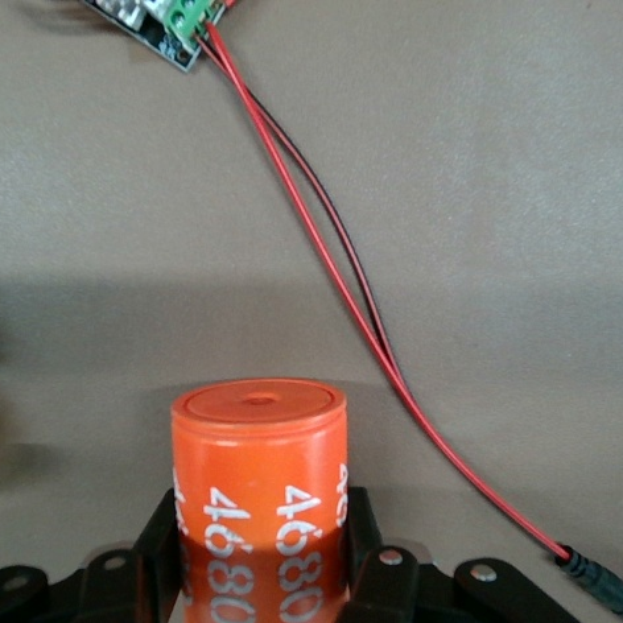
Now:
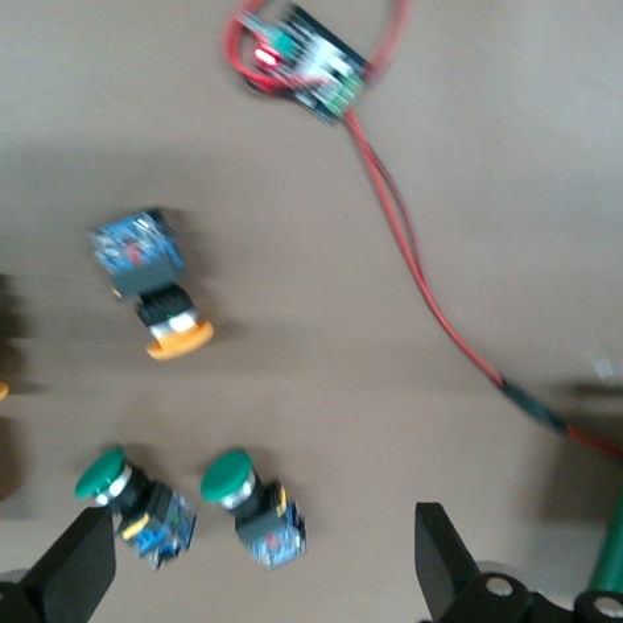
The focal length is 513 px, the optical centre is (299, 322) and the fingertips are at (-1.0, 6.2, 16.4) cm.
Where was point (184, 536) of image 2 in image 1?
out of view
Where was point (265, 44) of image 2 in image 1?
out of view
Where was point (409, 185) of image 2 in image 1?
[349, 198]
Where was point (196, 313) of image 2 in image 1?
out of view
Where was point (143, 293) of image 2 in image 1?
out of view
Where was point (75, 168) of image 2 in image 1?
out of view
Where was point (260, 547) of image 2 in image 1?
out of view
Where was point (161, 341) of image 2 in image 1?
out of view
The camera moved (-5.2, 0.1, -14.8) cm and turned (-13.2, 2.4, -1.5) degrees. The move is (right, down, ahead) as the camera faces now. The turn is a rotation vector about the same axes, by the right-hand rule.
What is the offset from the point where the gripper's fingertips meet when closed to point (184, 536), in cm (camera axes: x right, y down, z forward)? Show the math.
Same point in image 1: out of view, so can't triangulate
Estimated depth ≈ 33.9 cm
Right of the camera ≈ -7.7 cm
Down from the camera ≈ 14.3 cm
From the fingertips = (right, down, depth) - fingertips = (-7.7, 14.3, 33.9) - (-1.0, 6.2, 16.4) = (-6.7, 8.1, 17.5) cm
Would closing now pinch that exact spot? no
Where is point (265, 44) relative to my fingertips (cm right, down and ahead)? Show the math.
Same point in image 1: out of view, so can't triangulate
Estimated depth ≈ 24.9 cm
Right of the camera = (x - centre x) · depth / focal length = (265 - 299) · 24.9 / 513 = -1.7 cm
Down from the camera = (y - centre y) · depth / focal length = (44 - 322) · 24.9 / 513 = -13.5 cm
From the fingertips = (right, down, depth) - fingertips = (-1.7, -13.5, 24.9) - (-1.0, 6.2, 16.4) = (-0.7, -19.7, 8.5) cm
Would closing now pinch that exact spot? no
